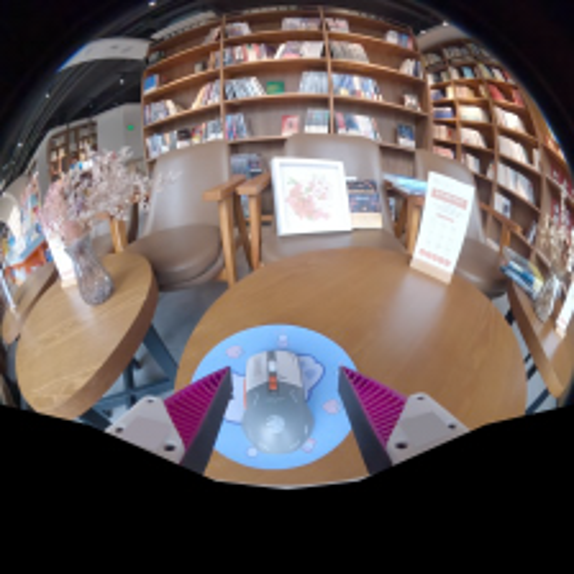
whats closer to the camera the point at (272, 142) or the point at (131, 398) -> the point at (131, 398)
Camera distance of the point at (180, 124) (metres)? A rough figure will do. -> about 1.54 metres
Nearer to camera: the point at (380, 119), or the point at (244, 470)? -> the point at (244, 470)
what's the real distance the point at (380, 119) to the point at (131, 398)
[metres] A rough figure will do. -> about 2.51 metres
